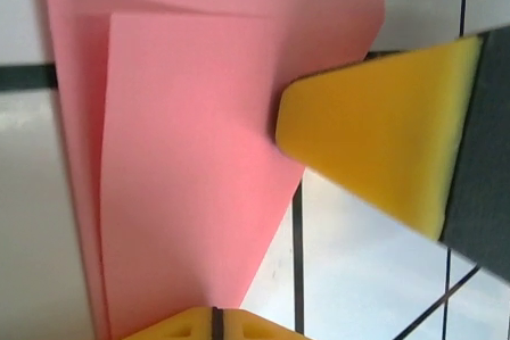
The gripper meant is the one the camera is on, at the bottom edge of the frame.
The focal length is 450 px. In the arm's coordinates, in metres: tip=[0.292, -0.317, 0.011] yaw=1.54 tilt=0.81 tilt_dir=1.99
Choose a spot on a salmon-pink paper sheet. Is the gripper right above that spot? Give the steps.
Salmon-pink paper sheet: pixel (194, 1)
Where the gripper would land: (206, 326)
Gap right in the image: about -0.004 m
Gap up in the image: about 0.066 m
Image right, in the arm's axes = (cos(yaw), sin(yaw)) = (cos(1.54), sin(1.54)) = (0.031, 1.000)
Image up, in the arm's axes = (-sin(yaw), cos(yaw)) = (-1.000, 0.031)
Move = gap right * image right + gap up * image up = -0.004 * (0.031, 1.000) + 0.066 * (-1.000, 0.031) = (-0.066, -0.002) m
Target = tip + move = (0.292, -0.317) + (-0.066, -0.002) = (0.226, -0.319) m
Distance to move = sqrt((-0.066)^2 + (-0.002)^2) = 0.066 m
Lined up (within 0.02 m)? 0.066 >= 0.02, so no
